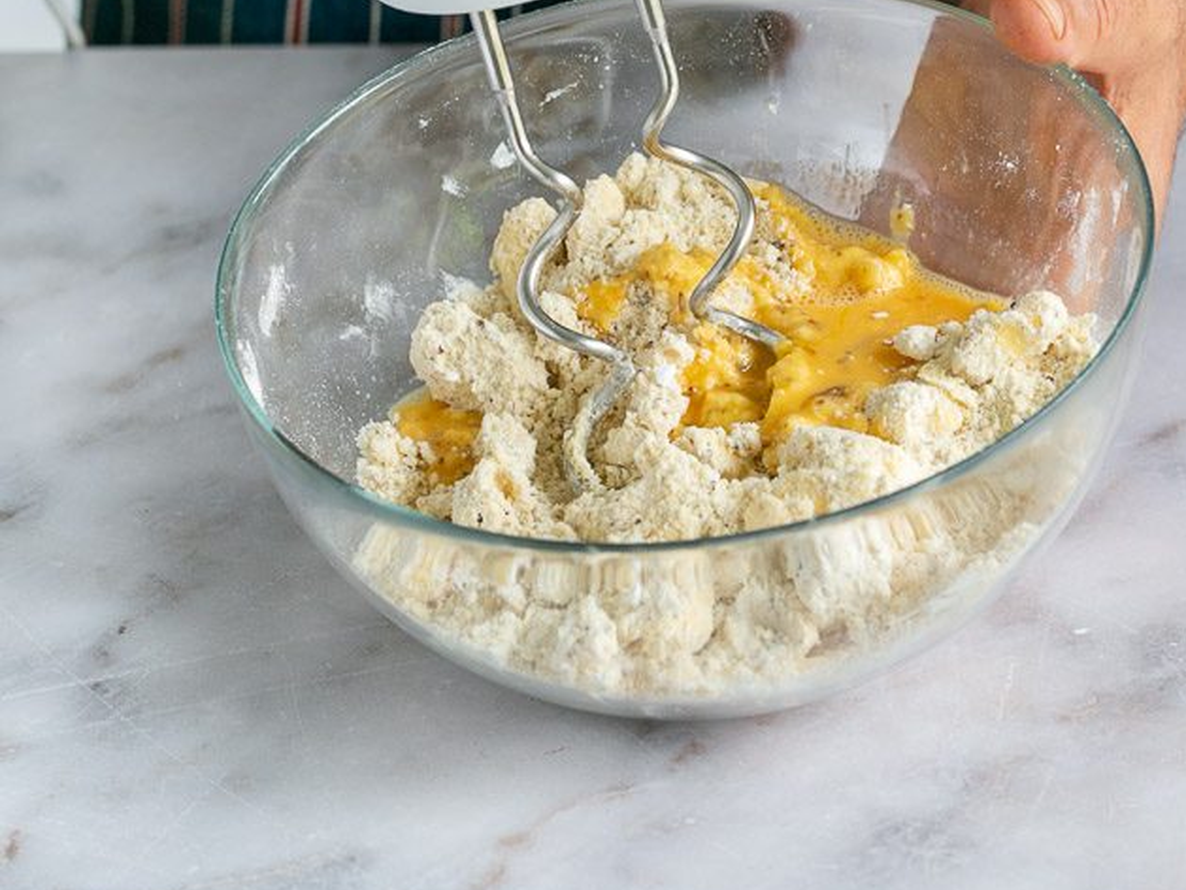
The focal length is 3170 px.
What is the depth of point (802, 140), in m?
0.962
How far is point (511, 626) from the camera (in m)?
0.758
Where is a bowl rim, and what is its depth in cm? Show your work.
Pixel: (668, 542)
Edge pixels: (223, 353), (1151, 225)
Apparent span = √((1151 - 223)² + (353 - 225)²) = 937 px
Physical span ≈ 22.9 cm
Distance = focal length · physical span / apparent span = 3170 · 22.9 / 937 = 77.5 cm
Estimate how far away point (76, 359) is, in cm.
96.0
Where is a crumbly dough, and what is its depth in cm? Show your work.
Pixel: (702, 464)
Edge pixels: (362, 481), (1087, 442)
Apparent span = √((1087 - 362)² + (481 - 442)²) = 726 px
Physical span ≈ 18.2 cm
Distance = focal length · physical span / apparent span = 3170 · 18.2 / 726 = 79.5 cm
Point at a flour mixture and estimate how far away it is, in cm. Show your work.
Pixel: (704, 379)
Edge pixels: (364, 430), (1088, 334)
Apparent span = √((1088 - 364)² + (430 - 334)²) = 730 px
Physical span ≈ 19.3 cm
Distance = focal length · physical span / apparent span = 3170 · 19.3 / 730 = 83.8 cm
